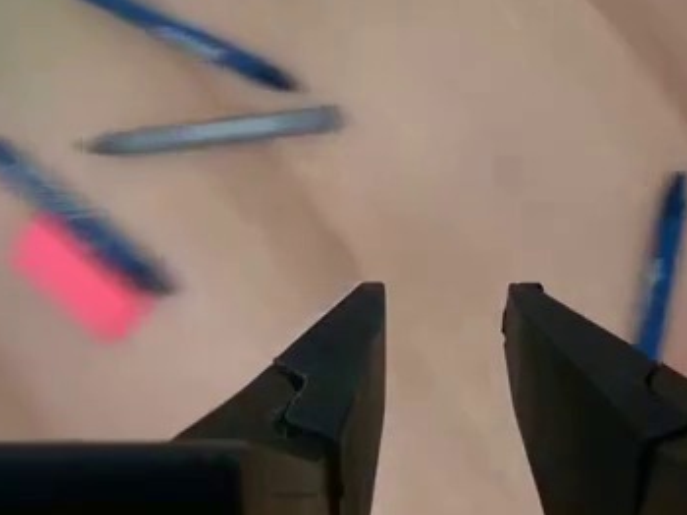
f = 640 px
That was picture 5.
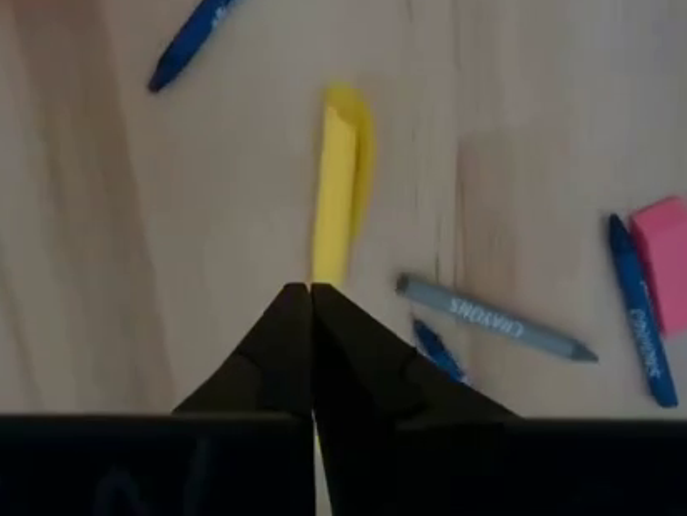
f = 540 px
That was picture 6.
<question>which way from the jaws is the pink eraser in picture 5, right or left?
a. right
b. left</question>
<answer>b. left</answer>
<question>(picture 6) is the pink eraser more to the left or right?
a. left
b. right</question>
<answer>b. right</answer>
